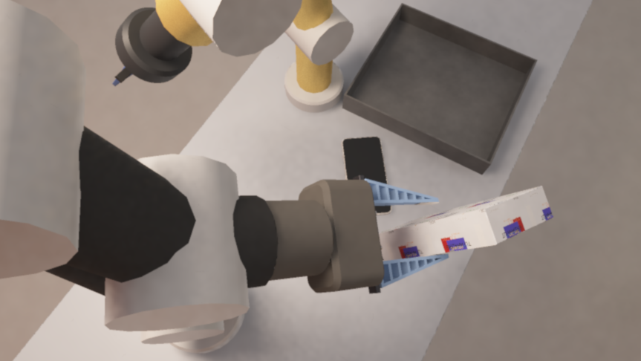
What is the direct line distance between the tray located at (x=440, y=87) and the box located at (x=467, y=226)? Use a full sentence.
As the crow flies, the tray located at (x=440, y=87) to the box located at (x=467, y=226) is 21.1 inches.
Would you say the box located at (x=467, y=226) or the tray located at (x=440, y=87) is farther from the camera? Use a full sentence.
Of the box located at (x=467, y=226) and the tray located at (x=440, y=87), the more remote from the camera is the tray.
Where along the depth axis is the spot at pixel (x=321, y=75), counting from the camera? Use a full sentence.
The estimated depth of the spot at pixel (x=321, y=75) from the camera is 33.3 inches.
Would you say the spot at pixel (x=163, y=208) lies more than 20 inches from where the camera is?
no
Estimate the distance that separates the spot at pixel (x=163, y=208) and the spot at pixel (x=353, y=108). Use a full sentence.
The Euclidean distance from the spot at pixel (x=163, y=208) to the spot at pixel (x=353, y=108) measures 24.9 inches.
Measure how far the spot at pixel (x=321, y=75) and the spot at pixel (x=437, y=48) are from each other. Use a full sentence.
A straight line from the spot at pixel (x=321, y=75) to the spot at pixel (x=437, y=48) would be 11.5 inches long.
